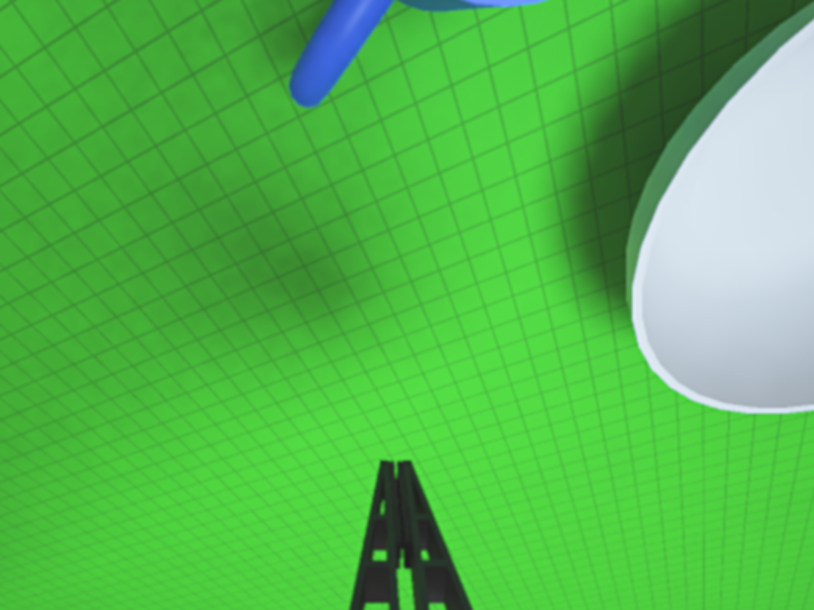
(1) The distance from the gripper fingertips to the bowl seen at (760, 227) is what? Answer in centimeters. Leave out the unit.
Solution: 19.0
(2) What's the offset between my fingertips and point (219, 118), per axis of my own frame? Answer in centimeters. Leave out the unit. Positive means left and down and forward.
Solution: [6.6, -10.7, 7.4]
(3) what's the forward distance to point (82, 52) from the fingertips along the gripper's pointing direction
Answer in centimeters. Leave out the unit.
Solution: 7.0
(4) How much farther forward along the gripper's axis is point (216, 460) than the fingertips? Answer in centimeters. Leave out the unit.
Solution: 10.5
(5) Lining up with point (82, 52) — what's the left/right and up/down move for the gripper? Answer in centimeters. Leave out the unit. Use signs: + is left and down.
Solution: [11.0, -12.8]
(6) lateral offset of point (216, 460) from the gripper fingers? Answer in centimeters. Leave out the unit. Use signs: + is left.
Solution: 10.5
